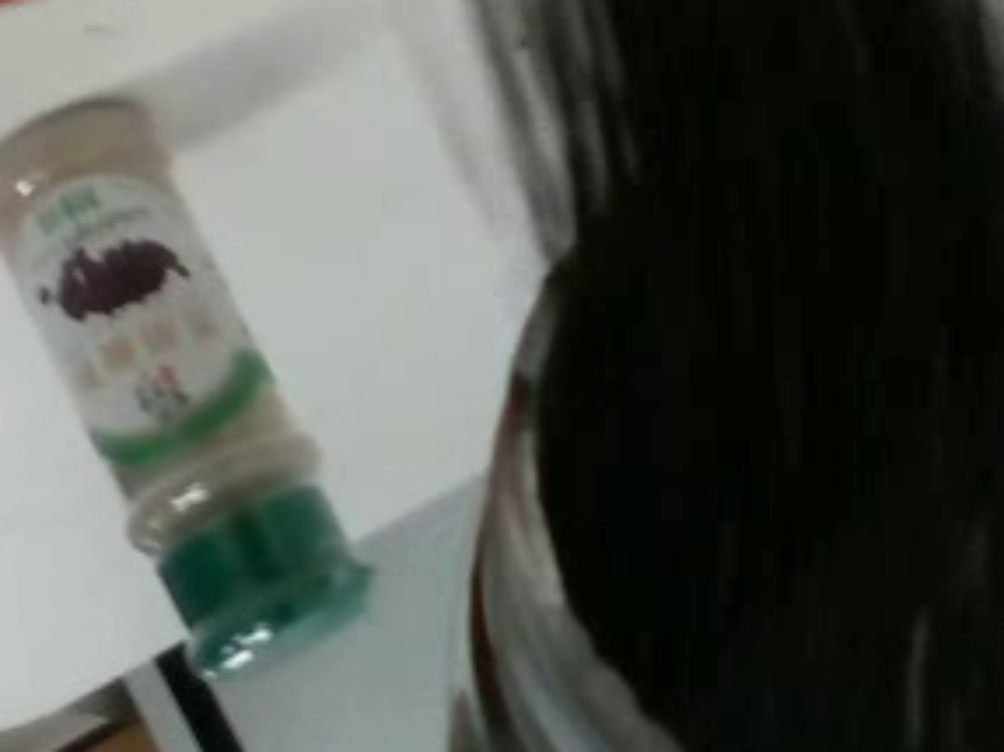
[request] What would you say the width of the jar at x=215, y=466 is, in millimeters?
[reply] 34 millimeters, roughly.
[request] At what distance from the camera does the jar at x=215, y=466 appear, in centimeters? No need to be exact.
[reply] I'd say 37 centimeters.
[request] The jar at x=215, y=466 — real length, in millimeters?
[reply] I make the jar at x=215, y=466 about 105 millimeters.
